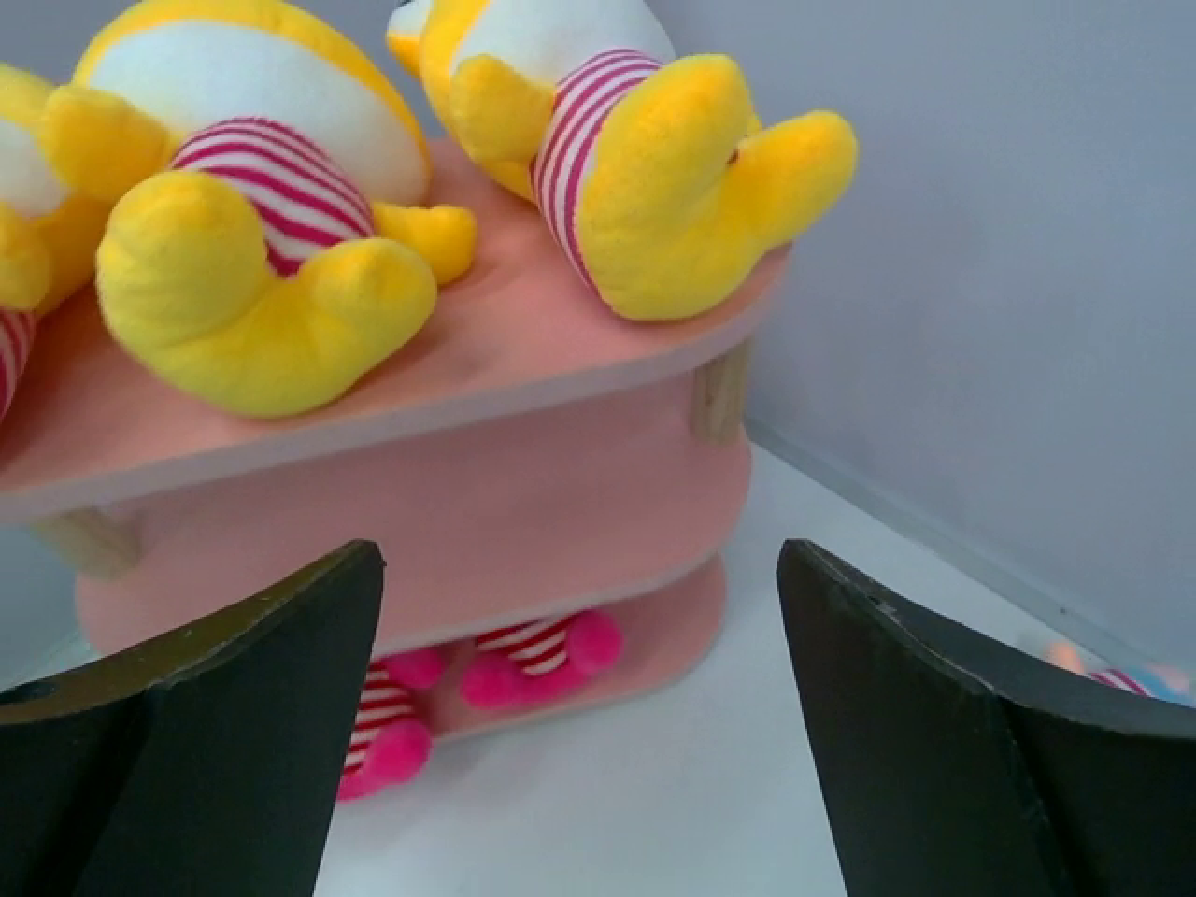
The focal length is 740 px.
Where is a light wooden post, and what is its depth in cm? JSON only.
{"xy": [720, 382], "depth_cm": 39.8}
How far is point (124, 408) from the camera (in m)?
0.256
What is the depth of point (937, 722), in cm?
8.3
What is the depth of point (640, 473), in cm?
43.2
